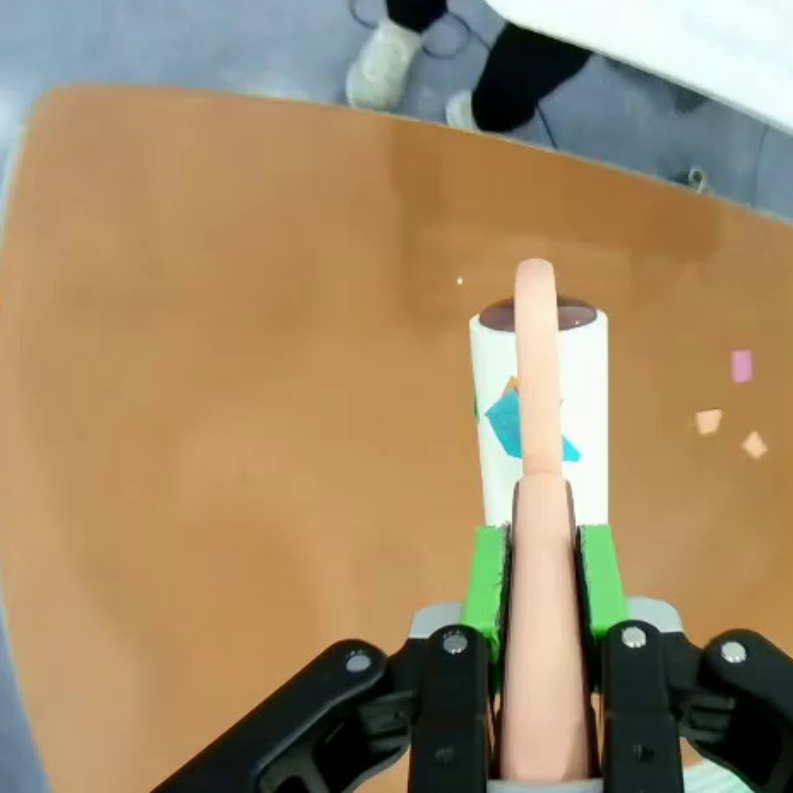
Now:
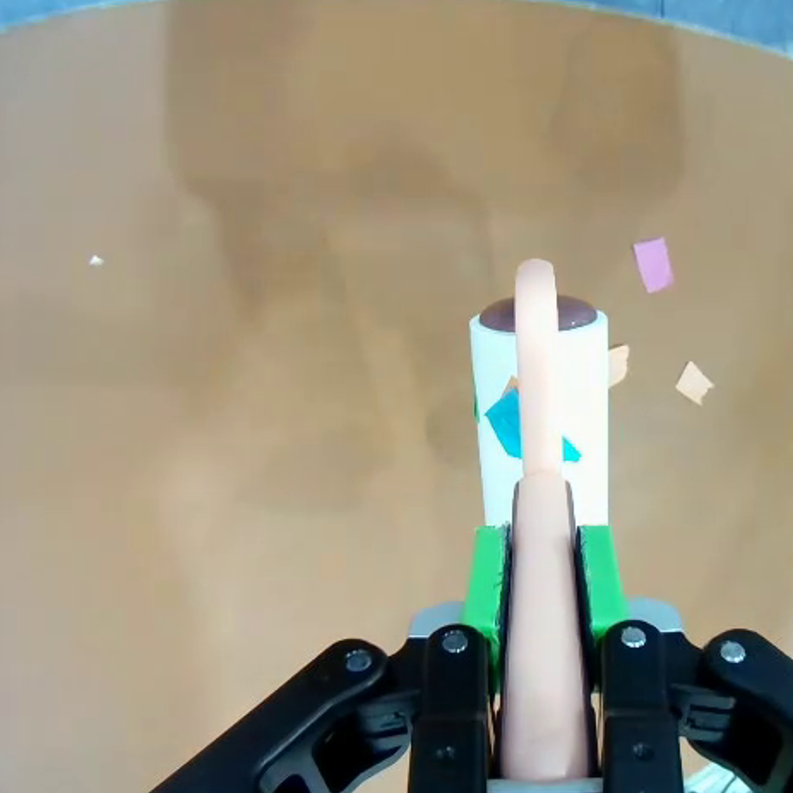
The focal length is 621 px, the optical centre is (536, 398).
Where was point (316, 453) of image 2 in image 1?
hidden
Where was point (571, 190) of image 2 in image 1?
[704, 310]
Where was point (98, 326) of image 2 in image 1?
[456, 317]
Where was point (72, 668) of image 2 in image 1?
[362, 520]
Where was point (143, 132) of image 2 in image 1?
[498, 219]
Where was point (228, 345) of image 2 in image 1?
hidden
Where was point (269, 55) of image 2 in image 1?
[567, 197]
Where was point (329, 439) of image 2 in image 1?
hidden
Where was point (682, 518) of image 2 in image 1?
[738, 531]
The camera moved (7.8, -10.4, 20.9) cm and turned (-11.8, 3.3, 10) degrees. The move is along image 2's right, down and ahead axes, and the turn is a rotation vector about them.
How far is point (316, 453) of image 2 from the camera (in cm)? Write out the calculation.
In image 1: hidden, so can't triangulate
Depth ≈ 26.6 cm
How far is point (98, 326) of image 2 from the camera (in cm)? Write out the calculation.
In image 1: (456, 317)
Lens distortion: too large to triangulate
Depth ≈ 20.7 cm
